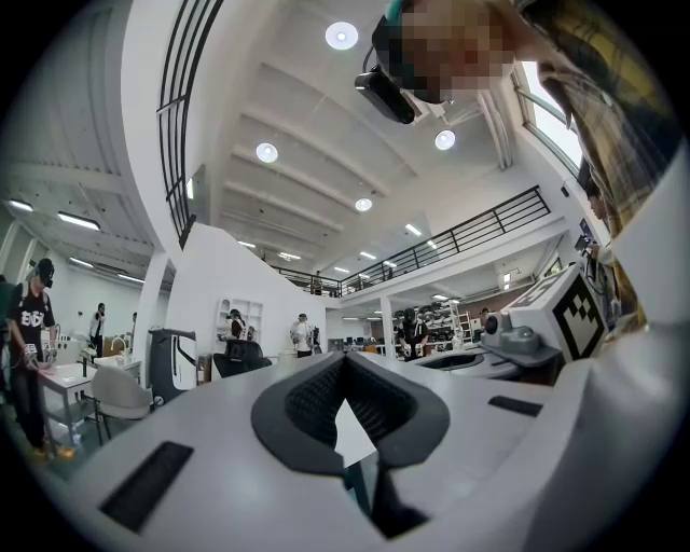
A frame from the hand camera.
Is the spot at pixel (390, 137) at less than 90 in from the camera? No
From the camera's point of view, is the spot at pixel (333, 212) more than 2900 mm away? Yes
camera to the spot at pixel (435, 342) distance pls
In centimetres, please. ~361.6 cm
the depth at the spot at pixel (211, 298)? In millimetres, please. ~2805 mm
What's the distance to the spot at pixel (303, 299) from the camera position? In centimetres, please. ~433.1 cm
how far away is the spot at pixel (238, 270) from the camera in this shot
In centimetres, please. ~338.4 cm
